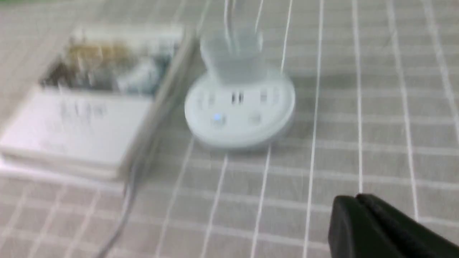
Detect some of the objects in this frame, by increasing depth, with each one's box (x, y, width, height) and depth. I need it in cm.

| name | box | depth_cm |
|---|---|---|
| clear plastic cup | [200, 28, 67, 57] | 36.3 |
| white round device | [185, 69, 110, 81] | 37.1 |
| white book | [0, 25, 195, 166] | 38.5 |

